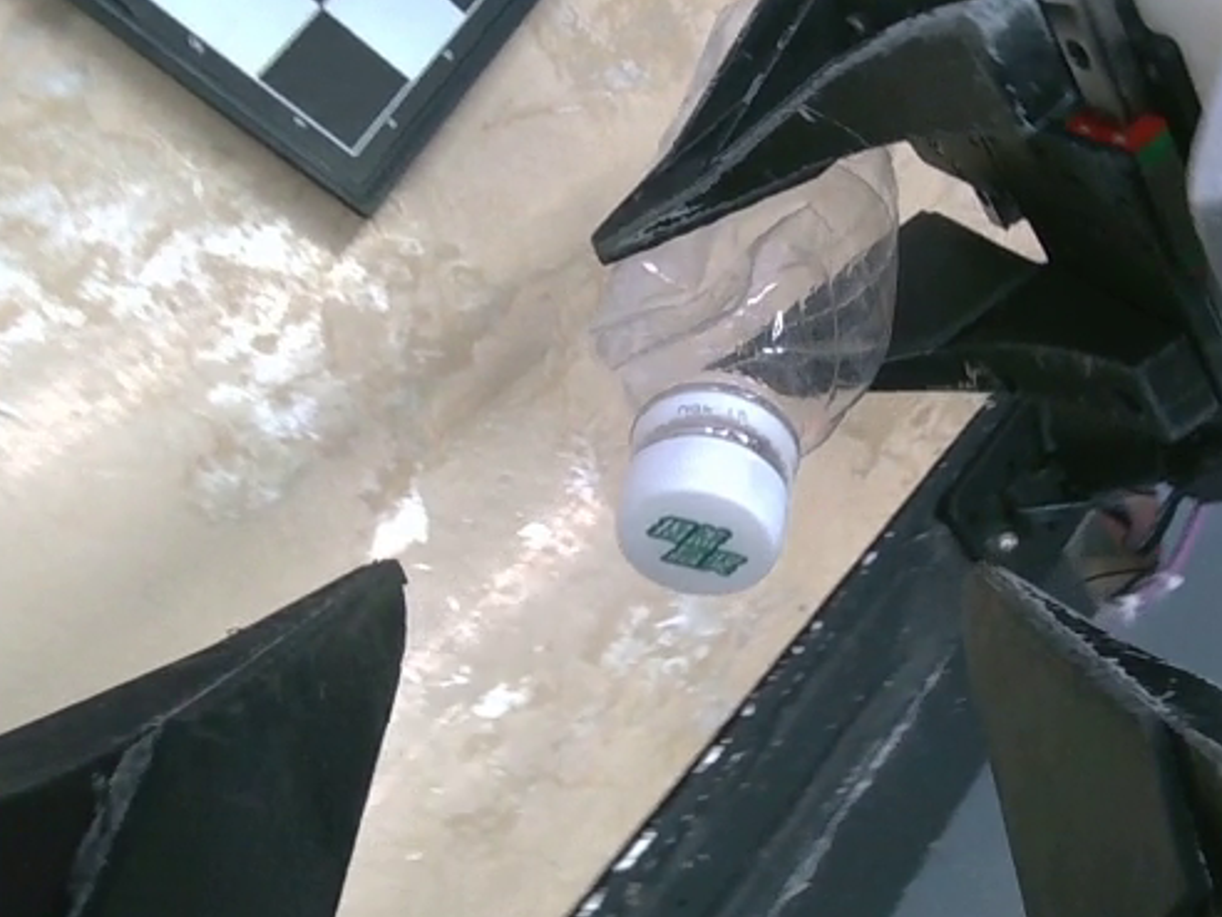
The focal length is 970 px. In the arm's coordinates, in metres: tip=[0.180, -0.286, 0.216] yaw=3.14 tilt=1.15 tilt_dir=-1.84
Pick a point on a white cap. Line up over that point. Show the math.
White cap: at (704, 508)
Spot straight below the gripper: (382, 621)
Error right in the image ≈ 0.009 m
Error up in the image ≈ 0.013 m
Image right, in the arm's axes = (cos(yaw), sin(yaw)) = (cos(3.14), sin(3.14)) = (-1.000, 0.002)
Image up, in the arm's axes = (-sin(yaw), cos(yaw)) = (-0.002, -1.000)
Move = error right × image right + error up × image up = 0.009 × (-1.000, 0.002) + 0.013 × (-0.002, -1.000) = (-0.009, -0.013) m
Goal = tip + move = (0.180, -0.286) + (-0.009, -0.013) = (0.171, -0.299) m
Distance to move = √((-0.009)² + (-0.013)²) = 0.016 m
Lined up already (within 0.02 m)? 0.016 < 0.02, so yes
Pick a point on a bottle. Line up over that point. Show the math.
Bottle: at (743, 334)
Spot straight below the gripper: (382, 621)
Error right in the image ≈ 0.021 m
Error up in the image ≈ 0.048 m
Image right, in the arm's axes = (cos(yaw), sin(yaw)) = (cos(3.14), sin(3.14)) = (-1.000, 0.002)
Image up, in the arm's axes = (-sin(yaw), cos(yaw)) = (-0.002, -1.000)
Move = error right × image right + error up × image up = 0.021 × (-1.000, 0.002) + 0.048 × (-0.002, -1.000) = (-0.021, -0.048) m
Goal = tip + move = (0.180, -0.286) + (-0.021, -0.048) = (0.159, -0.334) m
Distance to move = √((-0.021)² + (-0.048)²) = 0.052 m
Lined up already (within 0.02 m)? 0.052 ≥ 0.02, so no
